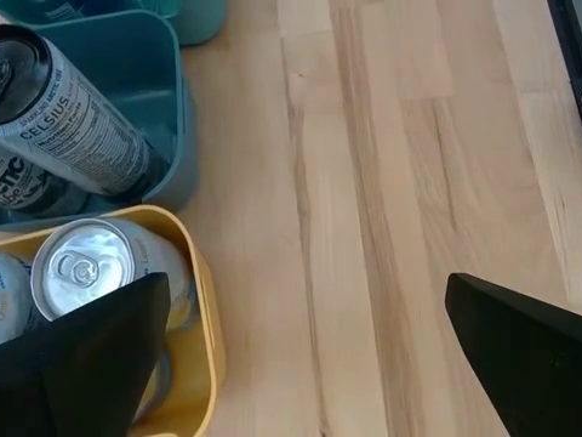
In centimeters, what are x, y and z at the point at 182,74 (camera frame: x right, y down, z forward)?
(-7.5, -9.9, 26.9)

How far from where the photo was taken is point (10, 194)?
0.261 m

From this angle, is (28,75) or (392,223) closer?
(28,75)

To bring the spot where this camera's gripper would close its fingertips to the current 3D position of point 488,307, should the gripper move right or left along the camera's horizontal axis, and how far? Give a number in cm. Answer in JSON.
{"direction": "right", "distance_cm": 4.0}

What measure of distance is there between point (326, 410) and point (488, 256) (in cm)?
16.4

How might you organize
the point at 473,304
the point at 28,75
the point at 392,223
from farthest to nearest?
1. the point at 392,223
2. the point at 28,75
3. the point at 473,304

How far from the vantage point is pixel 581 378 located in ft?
0.231

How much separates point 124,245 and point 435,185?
233 millimetres

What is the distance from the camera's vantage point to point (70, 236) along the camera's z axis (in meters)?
0.198

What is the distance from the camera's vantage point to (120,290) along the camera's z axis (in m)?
0.090

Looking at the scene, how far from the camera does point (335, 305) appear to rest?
0.296m

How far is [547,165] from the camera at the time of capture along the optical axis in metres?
0.309

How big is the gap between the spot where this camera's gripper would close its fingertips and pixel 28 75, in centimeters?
17.4

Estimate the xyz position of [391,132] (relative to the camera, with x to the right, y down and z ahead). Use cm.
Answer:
(8.2, -7.0, 32.5)

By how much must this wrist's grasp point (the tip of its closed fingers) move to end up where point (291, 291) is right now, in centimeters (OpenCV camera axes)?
(-0.7, 3.6, 19.2)

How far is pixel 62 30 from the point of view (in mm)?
284

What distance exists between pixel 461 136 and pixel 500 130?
0.031m

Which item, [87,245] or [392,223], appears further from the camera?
[392,223]

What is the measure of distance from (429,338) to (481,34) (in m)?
0.258

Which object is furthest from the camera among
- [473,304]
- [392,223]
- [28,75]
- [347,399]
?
[392,223]

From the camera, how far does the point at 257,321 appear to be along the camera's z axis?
0.298 metres

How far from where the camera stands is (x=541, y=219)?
0.299 meters

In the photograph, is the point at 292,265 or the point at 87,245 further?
the point at 292,265

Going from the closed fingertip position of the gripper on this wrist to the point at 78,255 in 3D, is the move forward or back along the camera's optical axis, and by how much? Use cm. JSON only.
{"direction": "forward", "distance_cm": 8.3}

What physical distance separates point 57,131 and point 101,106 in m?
0.033

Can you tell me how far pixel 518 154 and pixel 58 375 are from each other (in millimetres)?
340

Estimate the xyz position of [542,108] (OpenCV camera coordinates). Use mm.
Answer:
(203, -89, 320)
